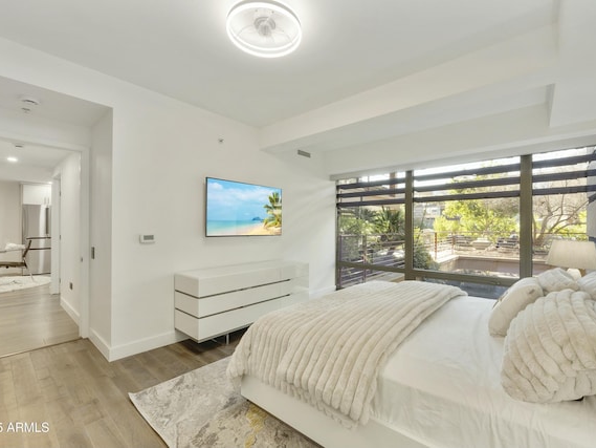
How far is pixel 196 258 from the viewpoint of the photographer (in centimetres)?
323

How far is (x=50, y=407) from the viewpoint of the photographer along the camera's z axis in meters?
1.97

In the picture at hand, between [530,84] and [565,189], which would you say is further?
[565,189]

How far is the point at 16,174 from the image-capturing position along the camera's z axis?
20.1 ft

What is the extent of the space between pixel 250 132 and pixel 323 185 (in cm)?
163

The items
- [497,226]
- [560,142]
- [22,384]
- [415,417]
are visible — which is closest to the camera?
[415,417]

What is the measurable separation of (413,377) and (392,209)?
343 cm

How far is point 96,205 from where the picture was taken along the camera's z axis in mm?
2977

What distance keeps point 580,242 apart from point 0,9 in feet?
15.1

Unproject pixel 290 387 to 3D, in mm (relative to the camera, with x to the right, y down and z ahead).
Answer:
(-37, 914, 1559)

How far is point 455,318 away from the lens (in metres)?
1.90

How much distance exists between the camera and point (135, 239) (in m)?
2.79

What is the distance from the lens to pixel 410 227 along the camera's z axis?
13.6 ft

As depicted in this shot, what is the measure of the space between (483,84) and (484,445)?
2.29 meters

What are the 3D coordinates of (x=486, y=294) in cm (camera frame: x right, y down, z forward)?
(242, 90, 346)

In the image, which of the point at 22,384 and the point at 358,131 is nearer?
the point at 22,384

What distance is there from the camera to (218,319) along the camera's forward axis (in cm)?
284

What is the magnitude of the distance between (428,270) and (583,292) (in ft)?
8.07

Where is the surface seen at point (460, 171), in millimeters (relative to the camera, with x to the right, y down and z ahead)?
(2205, -709, 3676)

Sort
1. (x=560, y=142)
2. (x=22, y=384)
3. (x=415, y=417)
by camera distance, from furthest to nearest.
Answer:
(x=560, y=142)
(x=22, y=384)
(x=415, y=417)

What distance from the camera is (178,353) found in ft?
9.14

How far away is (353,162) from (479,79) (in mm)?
2433

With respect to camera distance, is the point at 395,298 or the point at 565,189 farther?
the point at 565,189
